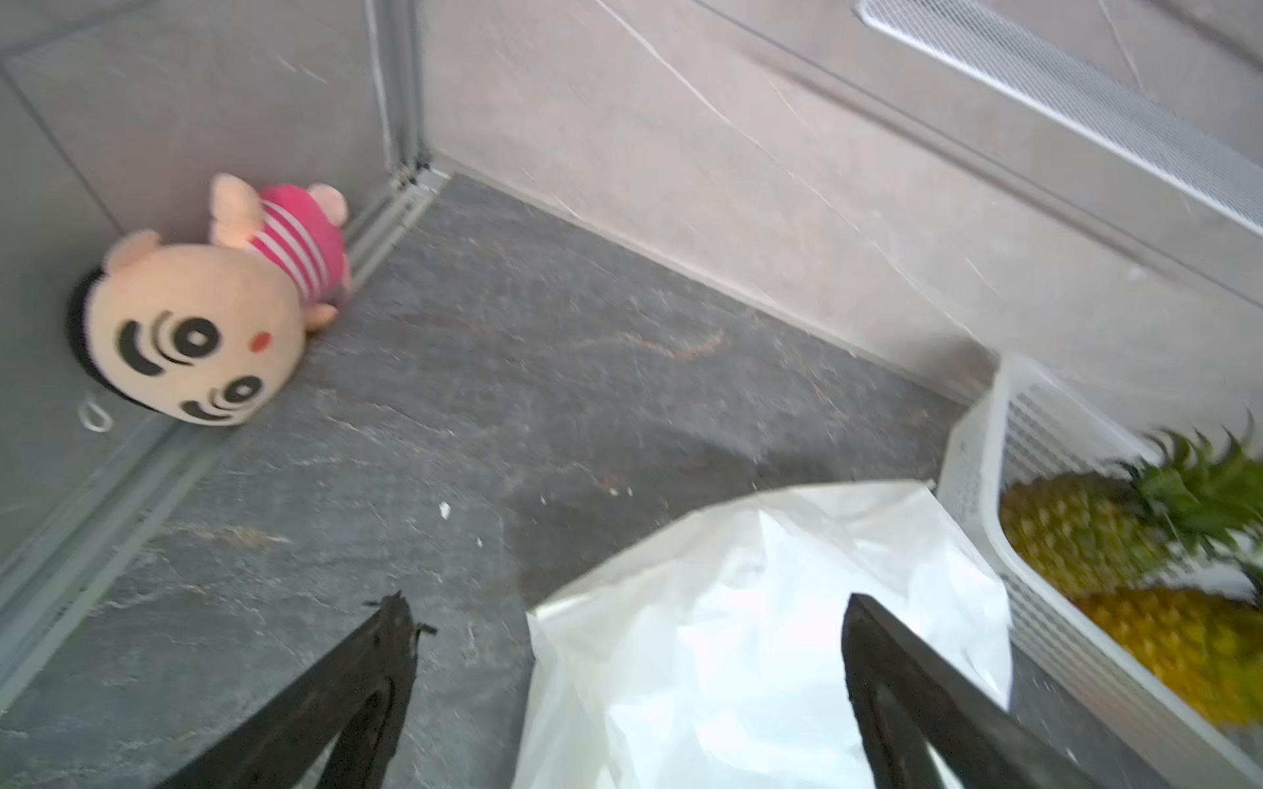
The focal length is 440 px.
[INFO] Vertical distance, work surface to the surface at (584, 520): 0.000 metres
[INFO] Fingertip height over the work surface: 0.246 metres
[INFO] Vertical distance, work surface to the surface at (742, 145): 0.137 metres
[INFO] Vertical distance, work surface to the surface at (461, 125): 0.032 metres
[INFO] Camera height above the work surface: 0.349 metres
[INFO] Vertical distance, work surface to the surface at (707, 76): 0.175 metres
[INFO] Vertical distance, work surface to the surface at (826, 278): 0.048 metres
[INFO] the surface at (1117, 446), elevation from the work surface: 0.085 metres
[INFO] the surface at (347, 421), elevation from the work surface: 0.000 metres
